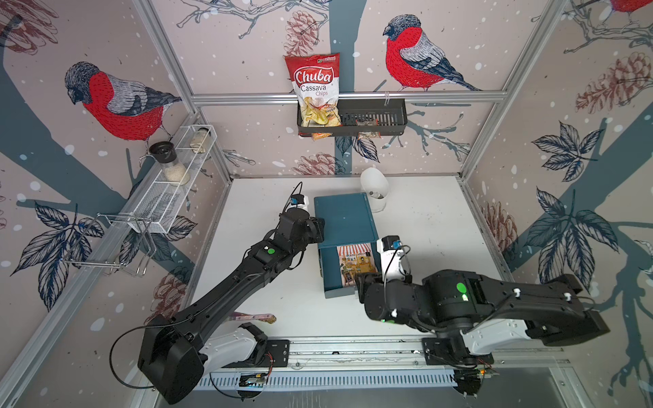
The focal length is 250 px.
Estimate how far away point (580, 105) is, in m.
0.679
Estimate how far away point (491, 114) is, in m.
1.013
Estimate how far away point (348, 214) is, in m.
0.809
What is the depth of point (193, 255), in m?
0.980
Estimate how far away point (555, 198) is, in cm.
76.1
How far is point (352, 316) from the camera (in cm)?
82.7
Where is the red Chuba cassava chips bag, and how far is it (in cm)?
(316, 77), 82.2 cm
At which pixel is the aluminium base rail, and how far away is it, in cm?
(390, 349), 75.7 cm
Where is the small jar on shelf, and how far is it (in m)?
(198, 145), 0.843 m
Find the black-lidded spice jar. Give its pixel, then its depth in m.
(176, 173), 0.741 m
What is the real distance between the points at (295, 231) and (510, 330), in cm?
50.7
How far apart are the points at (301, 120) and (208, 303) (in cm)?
67.2
